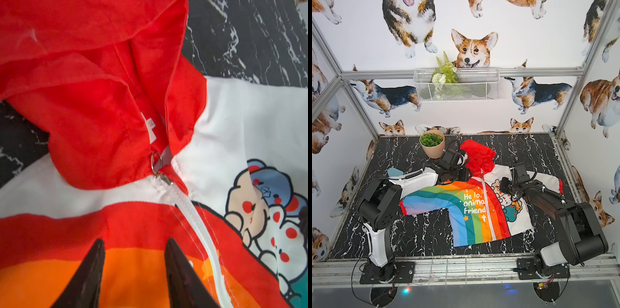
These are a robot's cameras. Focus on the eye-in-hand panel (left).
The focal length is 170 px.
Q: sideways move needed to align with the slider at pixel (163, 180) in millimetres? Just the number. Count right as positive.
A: +25
